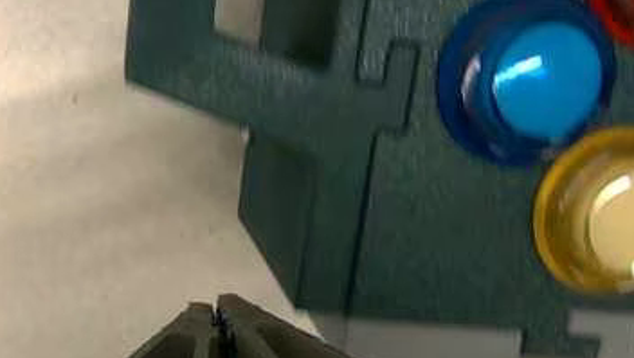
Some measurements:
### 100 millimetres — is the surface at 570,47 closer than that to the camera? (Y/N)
N

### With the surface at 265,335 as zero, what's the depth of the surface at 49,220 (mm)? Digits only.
105

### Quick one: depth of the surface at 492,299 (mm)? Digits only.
166

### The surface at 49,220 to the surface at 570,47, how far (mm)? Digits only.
147

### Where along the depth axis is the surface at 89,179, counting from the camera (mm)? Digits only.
223

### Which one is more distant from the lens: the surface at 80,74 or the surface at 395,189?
surface at 80,74

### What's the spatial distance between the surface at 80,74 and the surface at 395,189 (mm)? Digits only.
106

